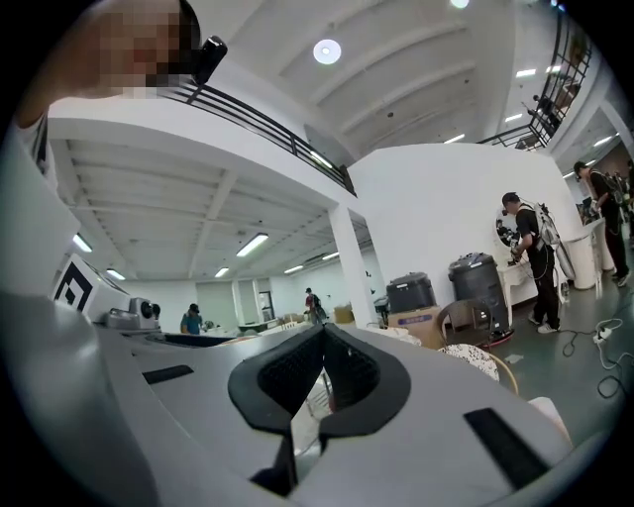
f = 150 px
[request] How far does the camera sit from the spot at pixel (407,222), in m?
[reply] 2.277
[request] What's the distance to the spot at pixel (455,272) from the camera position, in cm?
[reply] 135.5
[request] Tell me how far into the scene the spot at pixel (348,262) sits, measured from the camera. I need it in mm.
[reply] 1976
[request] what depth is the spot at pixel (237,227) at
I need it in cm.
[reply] 241.2
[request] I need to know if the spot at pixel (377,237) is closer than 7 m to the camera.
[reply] yes
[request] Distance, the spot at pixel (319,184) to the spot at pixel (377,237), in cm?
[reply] 145.3
